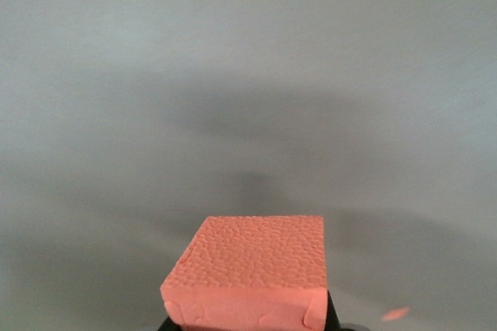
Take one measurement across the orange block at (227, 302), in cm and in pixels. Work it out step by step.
Physical size ≈ 6.2 cm
Edges: (164, 302), (327, 302)
Size in the image = 327 - 164 = 163 px
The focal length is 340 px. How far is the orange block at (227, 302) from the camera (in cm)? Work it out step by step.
Distance = focal length × physical size / size in the image = 340 × 6.2 / 163 = 12.9 cm
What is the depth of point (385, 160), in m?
0.24
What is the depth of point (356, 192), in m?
0.26
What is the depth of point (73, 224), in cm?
33.6
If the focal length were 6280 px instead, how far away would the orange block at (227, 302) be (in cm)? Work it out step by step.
Distance = focal length × physical size / size in the image = 6280 × 6.2 / 163 = 238.9 cm
